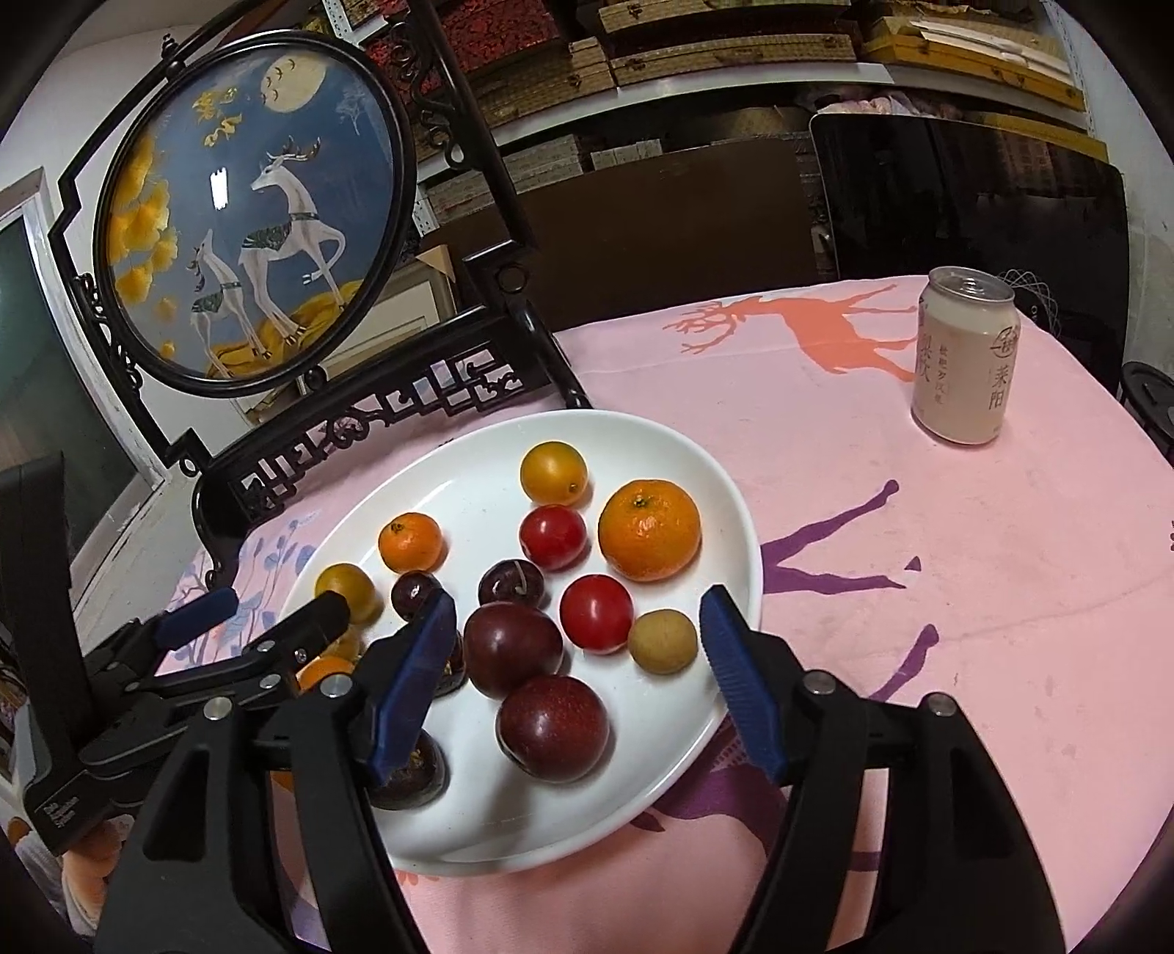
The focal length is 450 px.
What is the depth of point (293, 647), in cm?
12.3
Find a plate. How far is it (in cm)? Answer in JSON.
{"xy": [499, 820], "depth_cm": 12.9}
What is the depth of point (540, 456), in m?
0.240
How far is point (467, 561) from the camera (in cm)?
24.5
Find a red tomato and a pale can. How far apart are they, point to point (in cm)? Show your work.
Red tomato: pixel (596, 614), depth ≈ 16.5 cm
Pale can: pixel (955, 405), depth ≈ 17.9 cm
Gap in the image plane ≈ 21.7 cm
Depth gap = 17.9 - 16.5 = 1.4 cm
Distance = sqrt(gap in the image plane^2 + depth gap^2) = sqrt(21.7^2 + 1.4^2) = 21.7 cm
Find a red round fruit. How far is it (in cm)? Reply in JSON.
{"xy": [552, 723], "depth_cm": 12.5}
